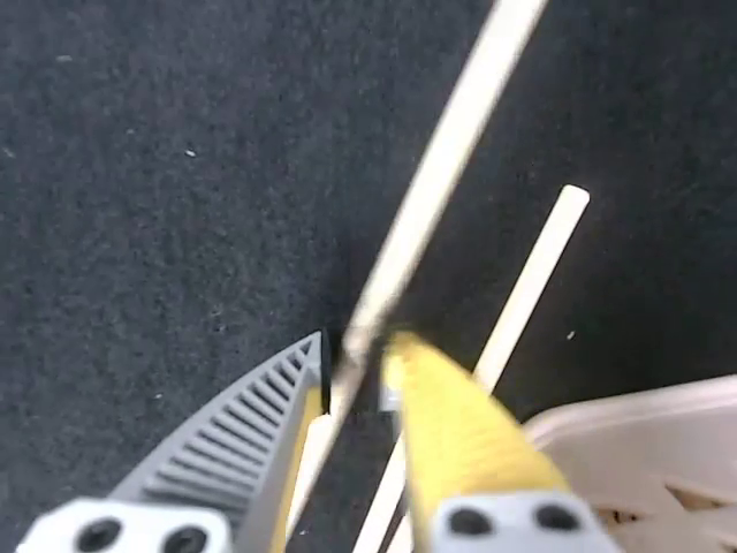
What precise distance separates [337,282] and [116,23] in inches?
2.84

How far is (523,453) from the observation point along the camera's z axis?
9.0cm

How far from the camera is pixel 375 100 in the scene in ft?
0.371

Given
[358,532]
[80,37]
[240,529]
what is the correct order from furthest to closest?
[358,532], [80,37], [240,529]

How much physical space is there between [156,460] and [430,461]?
0.152ft

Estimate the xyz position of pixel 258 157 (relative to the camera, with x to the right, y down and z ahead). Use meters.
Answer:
(-0.022, -0.025, 0.116)

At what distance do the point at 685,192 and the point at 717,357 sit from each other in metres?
0.041

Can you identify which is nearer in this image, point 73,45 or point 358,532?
point 73,45

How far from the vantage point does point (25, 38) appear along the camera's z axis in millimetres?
110

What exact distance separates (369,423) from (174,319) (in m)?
0.054

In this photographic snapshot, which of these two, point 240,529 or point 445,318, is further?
point 445,318

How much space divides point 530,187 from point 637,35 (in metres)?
0.037

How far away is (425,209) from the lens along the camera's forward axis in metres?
0.119

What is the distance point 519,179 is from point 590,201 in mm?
17

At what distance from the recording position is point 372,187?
118mm

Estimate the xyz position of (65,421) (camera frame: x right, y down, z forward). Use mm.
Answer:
(-73, 38, 131)

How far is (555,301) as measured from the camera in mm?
123

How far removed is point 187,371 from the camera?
0.128m

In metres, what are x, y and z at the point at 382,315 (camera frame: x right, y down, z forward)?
(0.007, 0.011, 0.125)

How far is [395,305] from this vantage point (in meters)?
0.124

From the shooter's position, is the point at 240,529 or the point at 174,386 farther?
the point at 174,386

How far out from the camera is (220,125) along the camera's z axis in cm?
11.4

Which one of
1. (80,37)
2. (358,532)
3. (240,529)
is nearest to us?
(240,529)
